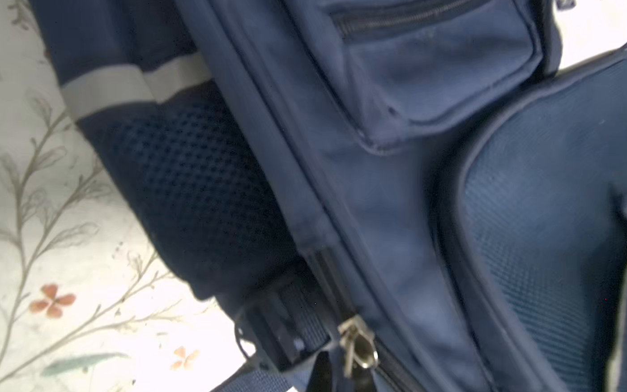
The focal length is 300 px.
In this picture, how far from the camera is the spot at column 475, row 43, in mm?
103 mm
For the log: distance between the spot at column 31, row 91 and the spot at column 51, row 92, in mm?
6 mm
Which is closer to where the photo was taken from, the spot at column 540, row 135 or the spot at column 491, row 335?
the spot at column 491, row 335
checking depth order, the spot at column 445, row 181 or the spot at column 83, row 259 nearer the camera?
the spot at column 445, row 181
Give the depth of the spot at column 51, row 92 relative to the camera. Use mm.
134 mm
